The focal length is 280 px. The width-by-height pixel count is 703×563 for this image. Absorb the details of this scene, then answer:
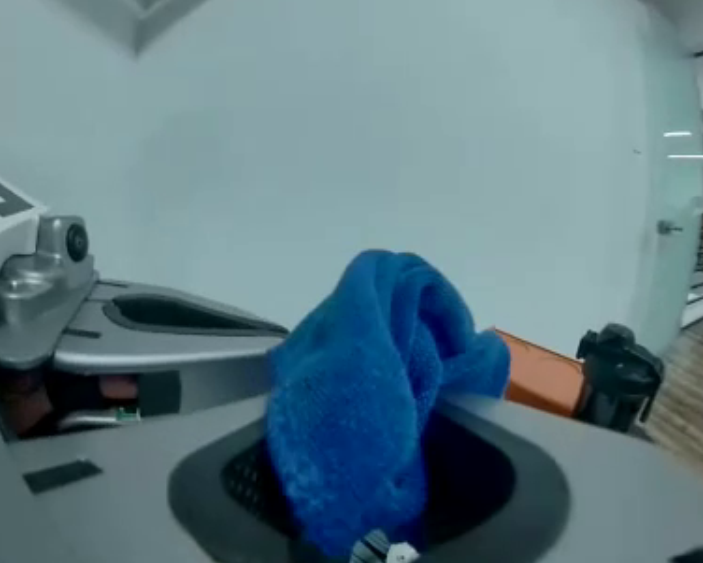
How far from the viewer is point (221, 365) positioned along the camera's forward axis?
0.338 feet

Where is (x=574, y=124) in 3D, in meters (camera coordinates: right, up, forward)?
(1.023, 0.707, 0.944)

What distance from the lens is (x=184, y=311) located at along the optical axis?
147 mm

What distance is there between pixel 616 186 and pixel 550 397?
144.3 cm

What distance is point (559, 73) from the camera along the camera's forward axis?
0.875 meters

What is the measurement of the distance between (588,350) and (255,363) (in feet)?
1.182

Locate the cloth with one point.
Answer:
(358, 378)

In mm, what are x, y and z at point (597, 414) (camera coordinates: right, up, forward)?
(289, -169, 256)

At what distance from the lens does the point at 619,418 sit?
0.769 feet

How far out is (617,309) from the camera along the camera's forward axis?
125.5cm

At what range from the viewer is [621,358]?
0.232 meters

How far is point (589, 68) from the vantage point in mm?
885

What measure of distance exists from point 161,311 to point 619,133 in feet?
6.293

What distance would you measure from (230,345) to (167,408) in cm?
3.5

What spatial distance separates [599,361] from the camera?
0.252 metres
